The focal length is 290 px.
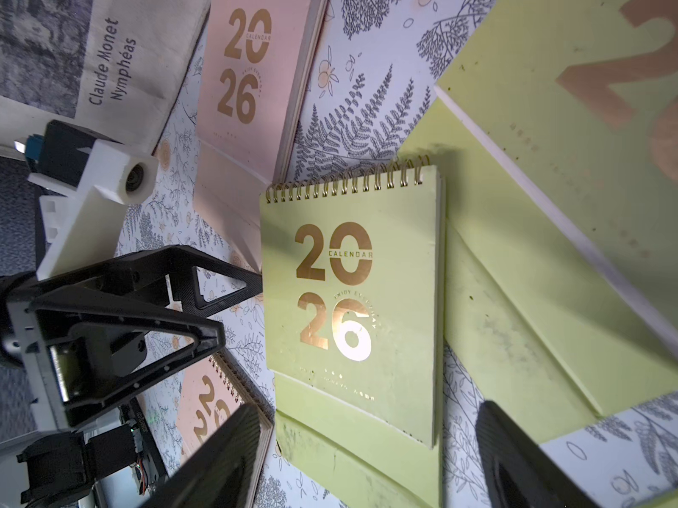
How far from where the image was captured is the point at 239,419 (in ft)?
0.283

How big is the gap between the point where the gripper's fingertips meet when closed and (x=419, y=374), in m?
0.066

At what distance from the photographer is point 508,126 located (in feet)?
0.389

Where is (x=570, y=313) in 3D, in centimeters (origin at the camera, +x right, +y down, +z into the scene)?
(9.7, 2.3, 11.1)

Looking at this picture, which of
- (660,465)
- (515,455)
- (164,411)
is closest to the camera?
(515,455)

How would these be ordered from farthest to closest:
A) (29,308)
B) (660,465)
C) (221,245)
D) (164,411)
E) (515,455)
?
(164,411), (221,245), (29,308), (660,465), (515,455)

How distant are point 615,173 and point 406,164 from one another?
8.9 cm

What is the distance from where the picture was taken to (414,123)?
163 millimetres

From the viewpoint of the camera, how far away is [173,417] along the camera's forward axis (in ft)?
1.421

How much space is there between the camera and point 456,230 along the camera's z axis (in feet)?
0.472

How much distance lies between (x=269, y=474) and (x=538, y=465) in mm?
282

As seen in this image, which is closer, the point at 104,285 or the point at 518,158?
the point at 518,158

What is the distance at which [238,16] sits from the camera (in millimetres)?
257

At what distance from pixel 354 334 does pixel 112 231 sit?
0.176 meters

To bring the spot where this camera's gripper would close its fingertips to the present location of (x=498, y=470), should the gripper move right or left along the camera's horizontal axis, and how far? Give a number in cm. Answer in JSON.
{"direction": "right", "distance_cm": 3.6}

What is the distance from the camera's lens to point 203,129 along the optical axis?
0.312m

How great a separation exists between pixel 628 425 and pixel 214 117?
14.14 inches

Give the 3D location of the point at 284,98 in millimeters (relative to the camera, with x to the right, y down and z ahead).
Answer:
(-39, -109, 219)

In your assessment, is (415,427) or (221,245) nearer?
(415,427)

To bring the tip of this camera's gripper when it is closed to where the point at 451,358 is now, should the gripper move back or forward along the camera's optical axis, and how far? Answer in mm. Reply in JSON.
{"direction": "forward", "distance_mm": 58}

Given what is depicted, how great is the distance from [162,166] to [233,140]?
212 millimetres

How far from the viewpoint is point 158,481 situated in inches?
18.65

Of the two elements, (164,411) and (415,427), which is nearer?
(415,427)

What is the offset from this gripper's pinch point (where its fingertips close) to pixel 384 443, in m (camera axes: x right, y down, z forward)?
(0.020, 0.060, 0.082)

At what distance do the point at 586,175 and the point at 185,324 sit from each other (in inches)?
7.94

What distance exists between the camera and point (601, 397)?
10.6 centimetres

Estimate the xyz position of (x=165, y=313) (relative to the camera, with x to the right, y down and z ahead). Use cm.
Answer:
(-9.3, 3.0, 16.4)
